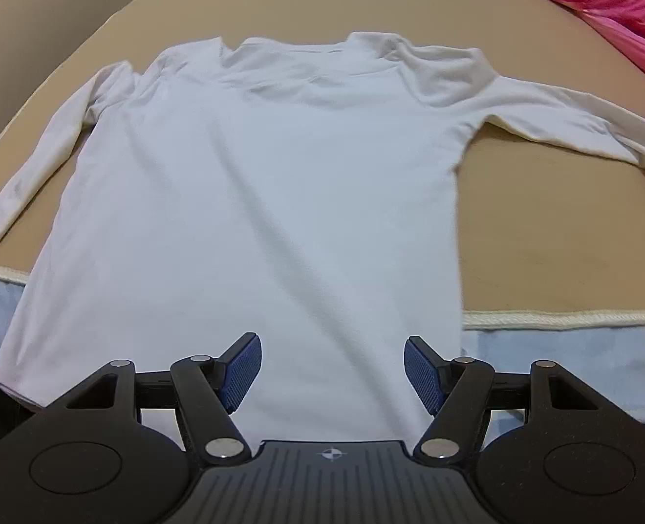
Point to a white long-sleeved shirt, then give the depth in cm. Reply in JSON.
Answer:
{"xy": [258, 183], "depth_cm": 34.7}

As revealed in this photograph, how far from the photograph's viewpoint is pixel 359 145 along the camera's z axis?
381 millimetres

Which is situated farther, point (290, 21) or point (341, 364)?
point (290, 21)

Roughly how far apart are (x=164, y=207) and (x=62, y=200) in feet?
0.45

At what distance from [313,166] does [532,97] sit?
1.140 feet

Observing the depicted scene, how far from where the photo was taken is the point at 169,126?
0.42 metres

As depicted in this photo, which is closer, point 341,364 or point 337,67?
point 341,364

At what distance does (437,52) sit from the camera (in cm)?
43.3

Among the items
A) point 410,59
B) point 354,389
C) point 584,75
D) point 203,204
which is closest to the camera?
point 354,389

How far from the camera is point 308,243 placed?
0.31m

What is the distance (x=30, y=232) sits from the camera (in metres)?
0.34

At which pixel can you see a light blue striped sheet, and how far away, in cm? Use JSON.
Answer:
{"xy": [595, 368], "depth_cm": 26.4}

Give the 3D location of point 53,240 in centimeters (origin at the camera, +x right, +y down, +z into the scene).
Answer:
(-27.9, -2.0, 31.7)

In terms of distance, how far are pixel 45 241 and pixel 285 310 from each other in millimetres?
289

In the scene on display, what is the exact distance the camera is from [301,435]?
0.785 feet

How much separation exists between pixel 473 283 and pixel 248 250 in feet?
0.65

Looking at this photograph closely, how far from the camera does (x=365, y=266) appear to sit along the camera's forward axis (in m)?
0.30

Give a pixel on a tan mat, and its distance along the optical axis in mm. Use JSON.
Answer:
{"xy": [556, 231], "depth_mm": 345}

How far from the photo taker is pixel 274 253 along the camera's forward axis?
310mm

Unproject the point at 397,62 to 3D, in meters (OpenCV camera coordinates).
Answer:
(0.104, -0.280, 0.473)
